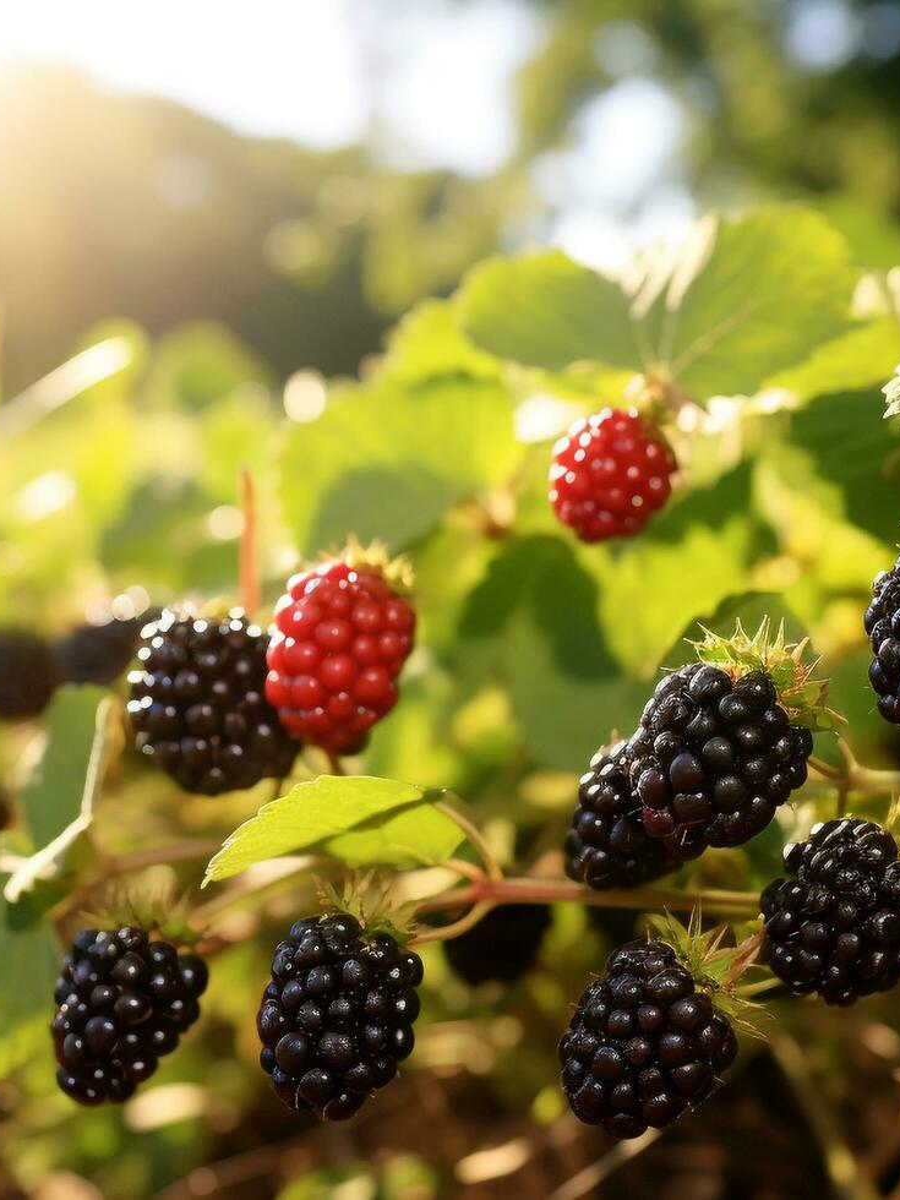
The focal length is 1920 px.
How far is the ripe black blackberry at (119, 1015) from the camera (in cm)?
23.9
